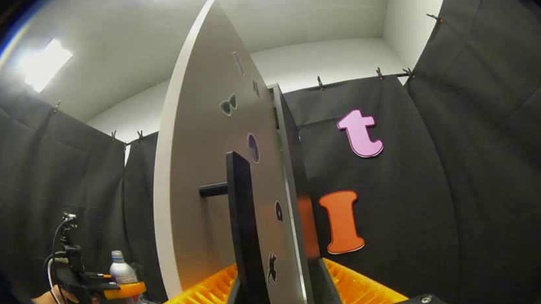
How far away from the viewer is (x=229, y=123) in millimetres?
223

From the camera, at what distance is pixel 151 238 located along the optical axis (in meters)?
0.799

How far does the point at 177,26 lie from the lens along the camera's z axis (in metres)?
1.563

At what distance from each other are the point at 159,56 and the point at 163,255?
97.98 inches

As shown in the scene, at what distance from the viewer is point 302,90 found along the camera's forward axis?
1.039m

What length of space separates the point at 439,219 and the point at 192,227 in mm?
887

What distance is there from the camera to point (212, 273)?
0.120 meters

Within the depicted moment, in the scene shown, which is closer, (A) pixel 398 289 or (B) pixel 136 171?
(A) pixel 398 289

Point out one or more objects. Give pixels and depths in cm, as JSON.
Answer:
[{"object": "door handle", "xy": [247, 246], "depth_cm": 12.3}]

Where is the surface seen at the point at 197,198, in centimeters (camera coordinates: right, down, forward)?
(-5.2, 3.6, 13.8)

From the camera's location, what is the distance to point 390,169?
2.473 ft

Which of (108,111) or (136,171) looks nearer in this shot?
(136,171)

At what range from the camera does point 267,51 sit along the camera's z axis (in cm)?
217.1

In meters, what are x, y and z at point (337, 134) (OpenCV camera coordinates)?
(0.293, -0.091, 0.889)

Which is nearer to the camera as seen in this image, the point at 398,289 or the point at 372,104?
the point at 398,289

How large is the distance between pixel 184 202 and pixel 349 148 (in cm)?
82.4

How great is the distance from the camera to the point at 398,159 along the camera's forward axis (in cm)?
75.4

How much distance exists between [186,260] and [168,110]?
120 millimetres
